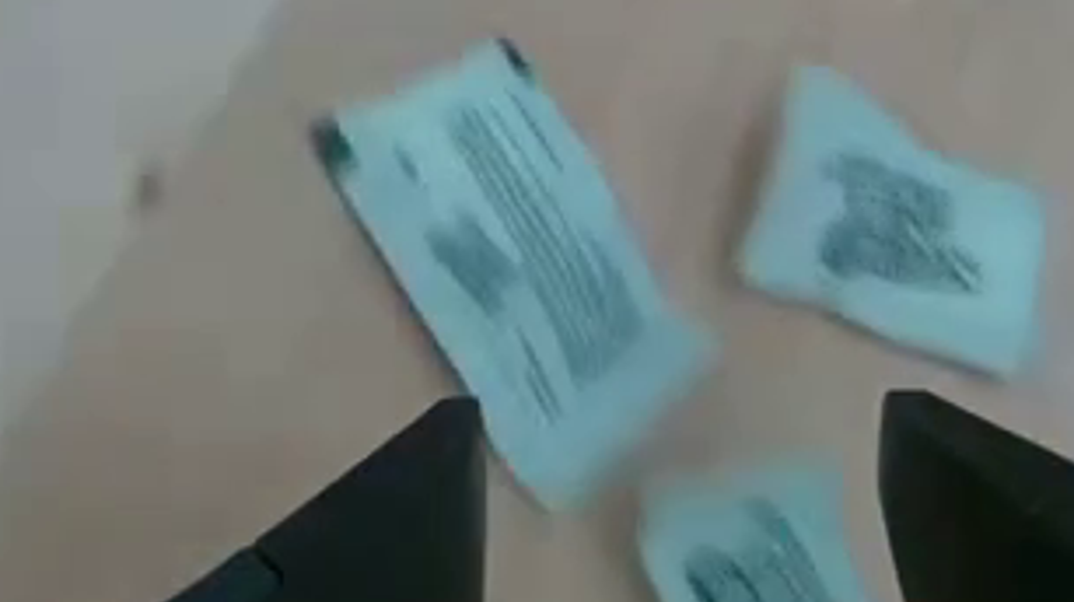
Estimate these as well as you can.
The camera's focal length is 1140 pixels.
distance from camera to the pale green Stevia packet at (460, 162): 16.0 centimeters
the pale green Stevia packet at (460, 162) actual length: 6.0 centimeters
